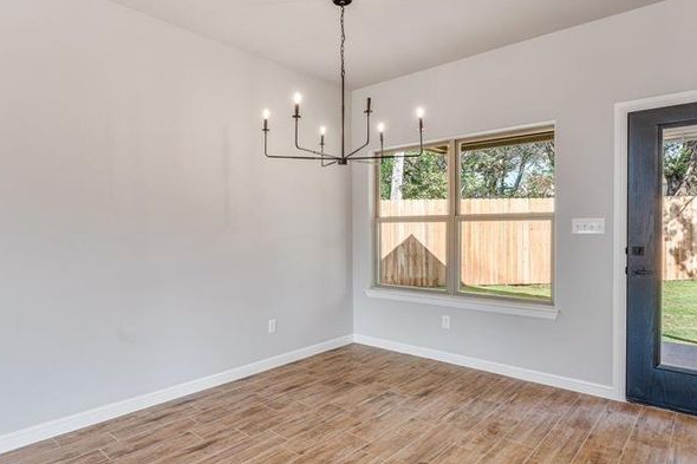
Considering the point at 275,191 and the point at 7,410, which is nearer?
the point at 7,410

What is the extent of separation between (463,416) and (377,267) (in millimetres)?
2136

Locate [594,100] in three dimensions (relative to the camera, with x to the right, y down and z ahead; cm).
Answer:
(192, -103, 353)

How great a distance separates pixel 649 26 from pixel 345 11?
2.21 meters

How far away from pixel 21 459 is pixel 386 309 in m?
3.34

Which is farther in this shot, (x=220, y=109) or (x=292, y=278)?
(x=292, y=278)

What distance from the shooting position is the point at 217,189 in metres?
3.67

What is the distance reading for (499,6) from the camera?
3.21 meters

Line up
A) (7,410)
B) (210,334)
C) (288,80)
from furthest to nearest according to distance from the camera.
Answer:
(288,80)
(210,334)
(7,410)

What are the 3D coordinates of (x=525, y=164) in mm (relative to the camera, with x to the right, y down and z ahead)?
(1570, -602, 3998)

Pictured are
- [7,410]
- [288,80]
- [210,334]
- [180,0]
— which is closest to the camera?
[7,410]

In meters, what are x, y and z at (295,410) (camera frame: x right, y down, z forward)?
(-0.40, 1.32, 3.19)

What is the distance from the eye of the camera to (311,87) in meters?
4.54

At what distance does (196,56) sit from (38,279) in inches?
81.3

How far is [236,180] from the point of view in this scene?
381 cm

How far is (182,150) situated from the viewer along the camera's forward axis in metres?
3.41

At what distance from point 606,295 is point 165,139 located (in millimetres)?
3617

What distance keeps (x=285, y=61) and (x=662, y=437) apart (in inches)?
162

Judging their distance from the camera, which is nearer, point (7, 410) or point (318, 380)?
point (7, 410)

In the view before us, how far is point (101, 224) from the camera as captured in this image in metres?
2.94

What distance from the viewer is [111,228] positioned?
299cm

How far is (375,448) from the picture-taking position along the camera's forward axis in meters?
2.66

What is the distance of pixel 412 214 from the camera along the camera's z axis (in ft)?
15.6
